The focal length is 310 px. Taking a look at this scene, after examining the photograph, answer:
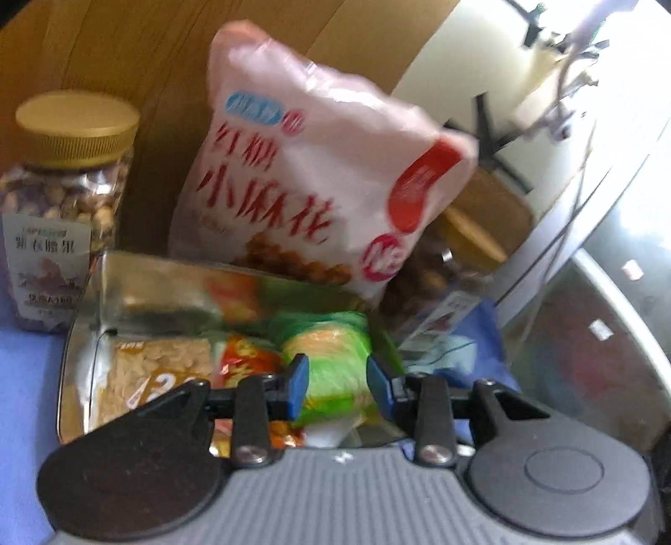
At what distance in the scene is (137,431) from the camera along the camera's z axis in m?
0.059

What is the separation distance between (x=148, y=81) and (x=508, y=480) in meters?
0.274

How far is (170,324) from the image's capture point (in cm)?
20.4

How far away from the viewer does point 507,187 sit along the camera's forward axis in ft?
1.184

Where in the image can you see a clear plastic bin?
(105, 268)

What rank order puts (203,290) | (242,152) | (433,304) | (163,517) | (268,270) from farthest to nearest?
(433,304), (268,270), (203,290), (242,152), (163,517)

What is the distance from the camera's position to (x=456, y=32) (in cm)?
20.5

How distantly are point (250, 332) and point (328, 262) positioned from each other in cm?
8.3

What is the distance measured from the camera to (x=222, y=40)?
138 millimetres

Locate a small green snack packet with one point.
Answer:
(331,369)

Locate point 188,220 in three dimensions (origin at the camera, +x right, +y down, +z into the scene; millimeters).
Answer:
(-110, -49, 200)

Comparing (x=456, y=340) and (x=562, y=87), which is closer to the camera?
(x=562, y=87)

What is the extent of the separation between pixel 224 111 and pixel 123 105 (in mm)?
77

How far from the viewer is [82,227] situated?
0.417 feet

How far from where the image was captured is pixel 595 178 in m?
0.398

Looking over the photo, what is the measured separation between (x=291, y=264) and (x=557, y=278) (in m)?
0.488

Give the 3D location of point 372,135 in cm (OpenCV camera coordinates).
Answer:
(2.0, -10.5, 19.6)

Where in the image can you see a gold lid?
(77,131)

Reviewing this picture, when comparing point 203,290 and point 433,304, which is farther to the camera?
point 433,304

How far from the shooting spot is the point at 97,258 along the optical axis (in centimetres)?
13.7
